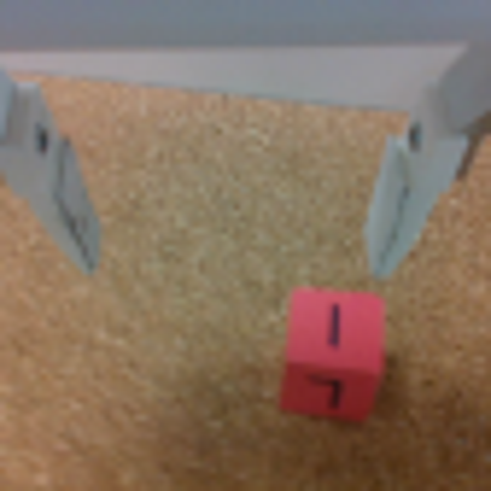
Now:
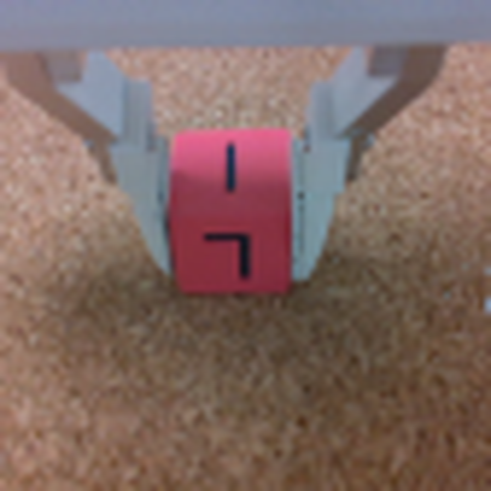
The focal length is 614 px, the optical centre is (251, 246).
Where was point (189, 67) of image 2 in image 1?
[287, 198]
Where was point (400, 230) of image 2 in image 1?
[434, 377]
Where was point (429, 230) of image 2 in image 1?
[458, 381]
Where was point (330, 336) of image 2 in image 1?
[366, 458]
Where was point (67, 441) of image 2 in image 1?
out of view
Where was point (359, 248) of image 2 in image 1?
[399, 387]
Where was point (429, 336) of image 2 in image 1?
[442, 473]
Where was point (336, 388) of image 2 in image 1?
out of view
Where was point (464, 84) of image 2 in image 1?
out of view
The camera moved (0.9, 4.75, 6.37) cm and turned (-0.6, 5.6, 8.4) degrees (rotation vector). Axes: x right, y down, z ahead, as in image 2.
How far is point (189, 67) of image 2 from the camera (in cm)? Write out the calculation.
Match in image 1: (287, 198)
Lens distortion: small
Corrected for the turn = (287, 198) rotated by (0.6, -5.6, -8.4) degrees = (219, 191)
Parallax in y = 191 − 67 = 124 px
Pixels from centre = 191 − 246 = -55 px
Depth = (focal length × move down − pixels from centre × move ahead) ÷ parallax = (614 × 4.75 − (-55) × 6.37) ÷ 124 = (2916.5 − (-350.35)) ÷ 124 = 3266.85 ÷ 124 = 26.3 cm
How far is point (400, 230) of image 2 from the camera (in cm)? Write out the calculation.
Match in image 1: (434, 377)
Lens distortion: small
Corrected for the turn = (434, 377) rotated by (0.6, -5.6, -8.4) degrees = (386, 344)
Parallax in y = 344 − 230 = 114 px
Pixels from centre = 344 − 246 = 98 px
Depth = (focal length × move down − pixels from centre × move ahead) ÷ parallax = (614 × 4.75 − 98 × 6.37) ÷ 114 = (2916.5 − 624.26) ÷ 114 = 2292.24 ÷ 114 = 20.1 cm
